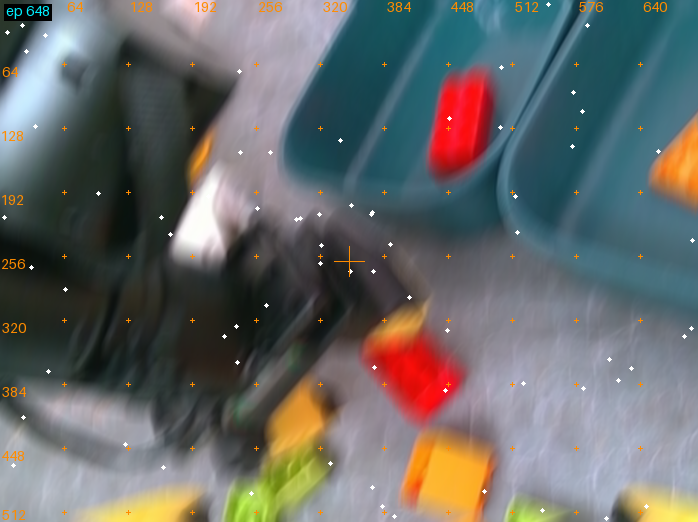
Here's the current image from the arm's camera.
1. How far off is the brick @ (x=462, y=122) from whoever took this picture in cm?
Approximately 37.3 centimetres.
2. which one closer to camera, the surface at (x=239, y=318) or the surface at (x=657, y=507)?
The surface at (x=657, y=507).
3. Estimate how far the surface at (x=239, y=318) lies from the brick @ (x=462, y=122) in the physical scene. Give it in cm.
Approximately 21.5 centimetres.
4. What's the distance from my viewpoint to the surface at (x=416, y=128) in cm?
Approximately 42.3 centimetres.
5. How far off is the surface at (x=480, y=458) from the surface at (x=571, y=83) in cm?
Approximately 19.5 centimetres.
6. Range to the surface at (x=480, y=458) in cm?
Approximately 27.5 centimetres.
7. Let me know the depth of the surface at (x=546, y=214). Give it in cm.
Approximately 31.0 centimetres.
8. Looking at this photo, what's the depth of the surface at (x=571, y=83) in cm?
Approximately 30.3 centimetres.
